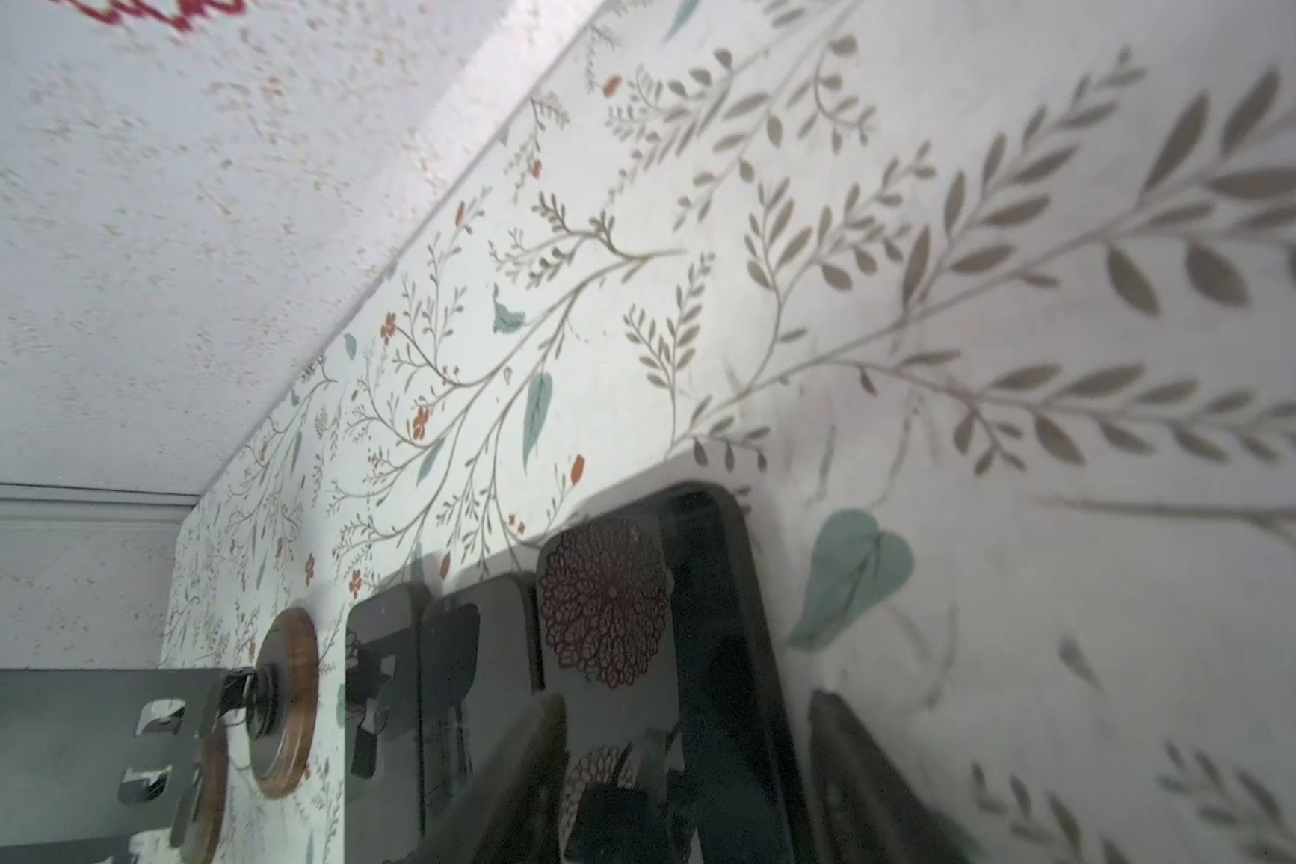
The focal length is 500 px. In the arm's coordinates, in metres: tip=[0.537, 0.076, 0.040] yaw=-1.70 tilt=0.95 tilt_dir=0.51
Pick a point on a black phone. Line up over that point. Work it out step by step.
Black phone: at (643, 622)
Going straight down, the gripper lands at: (719, 707)
Error right in the image ≈ -0.022 m
Error up in the image ≈ 0.014 m
Image right, in the arm's axes = (cos(yaw), sin(yaw)) = (cos(-1.70), sin(-1.70)) = (-0.129, -0.992)
Image up, in the arm's axes = (-sin(yaw), cos(yaw)) = (0.992, -0.129)
Move = error right × image right + error up × image up = -0.022 × (-0.129, -0.992) + 0.014 × (0.992, -0.129) = (0.017, 0.020) m
New position = tip + move = (0.537, 0.076) + (0.017, 0.020) = (0.554, 0.096) m
Distance to move = √(0.017² + 0.020²) = 0.026 m
Already lined up (within 0.02 m)? 0.026 ≥ 0.02, so no
